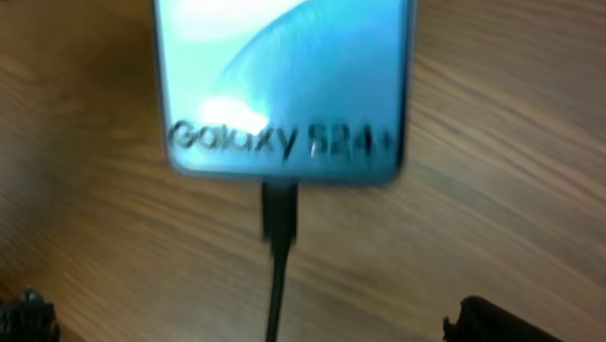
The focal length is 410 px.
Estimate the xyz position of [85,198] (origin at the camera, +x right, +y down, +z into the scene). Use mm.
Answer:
(-201, 26, 357)

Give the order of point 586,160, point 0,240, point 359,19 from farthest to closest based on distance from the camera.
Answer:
1. point 0,240
2. point 586,160
3. point 359,19

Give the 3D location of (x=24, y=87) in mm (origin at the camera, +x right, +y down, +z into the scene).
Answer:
(-277, -83, 377)

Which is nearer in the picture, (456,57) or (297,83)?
(297,83)

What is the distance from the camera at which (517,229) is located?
0.299 m

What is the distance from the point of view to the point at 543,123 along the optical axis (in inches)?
11.87

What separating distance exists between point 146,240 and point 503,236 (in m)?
0.278

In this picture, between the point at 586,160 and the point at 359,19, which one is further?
the point at 586,160

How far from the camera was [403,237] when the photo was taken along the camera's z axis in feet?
1.019

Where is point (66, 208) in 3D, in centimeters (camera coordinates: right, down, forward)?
(-22.1, 3.5, 36.0)

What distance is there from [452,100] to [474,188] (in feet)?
0.217

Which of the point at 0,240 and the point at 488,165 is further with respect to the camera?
the point at 0,240

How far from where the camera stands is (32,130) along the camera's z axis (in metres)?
0.373

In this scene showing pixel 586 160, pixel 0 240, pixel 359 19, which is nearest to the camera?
pixel 359 19

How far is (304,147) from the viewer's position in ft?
0.380

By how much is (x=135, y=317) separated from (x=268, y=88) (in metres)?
0.304

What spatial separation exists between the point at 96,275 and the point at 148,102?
6.37 inches

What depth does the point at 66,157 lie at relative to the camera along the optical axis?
364mm

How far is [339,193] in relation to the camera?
32.0 centimetres

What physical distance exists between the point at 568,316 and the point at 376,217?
0.139m

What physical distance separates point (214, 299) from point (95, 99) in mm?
214

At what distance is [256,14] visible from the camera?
4.30 inches

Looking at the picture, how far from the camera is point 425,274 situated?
1.006 feet
